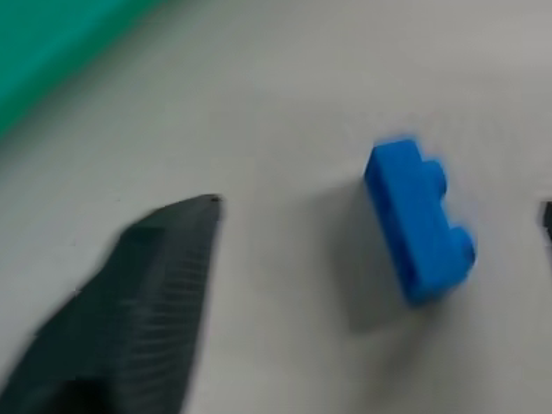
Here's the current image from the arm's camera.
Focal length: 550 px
Is the blue block at 418,218 more than 1in in width? Answer in JSON.
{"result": false}

What distance is the blue block at 418,218 from the camera at, in inches? Round it. Answer in JSON.
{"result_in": 4}

